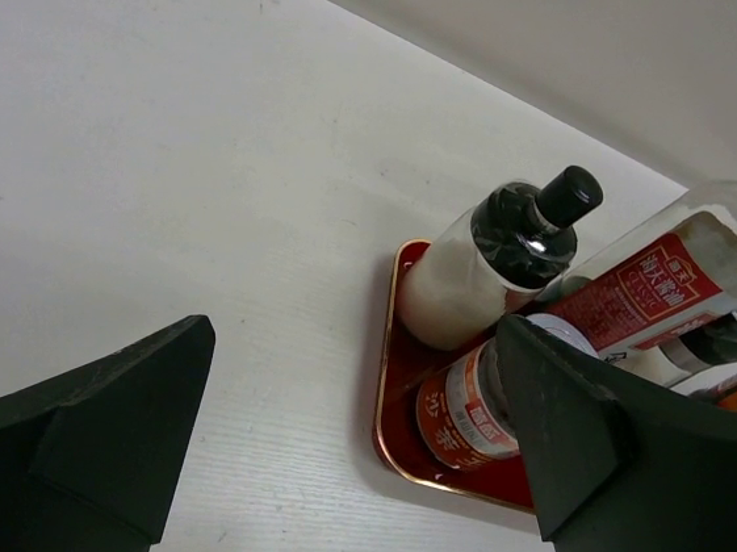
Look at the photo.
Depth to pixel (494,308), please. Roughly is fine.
About 30 centimeters from the camera.
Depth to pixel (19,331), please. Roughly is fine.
About 24 centimeters from the camera.
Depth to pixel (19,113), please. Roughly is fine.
About 29 centimeters from the camera.
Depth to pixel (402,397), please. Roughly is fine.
About 31 centimeters from the camera.
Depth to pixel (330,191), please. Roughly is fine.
About 38 centimeters from the camera.
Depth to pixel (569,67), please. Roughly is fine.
About 60 centimeters from the camera.
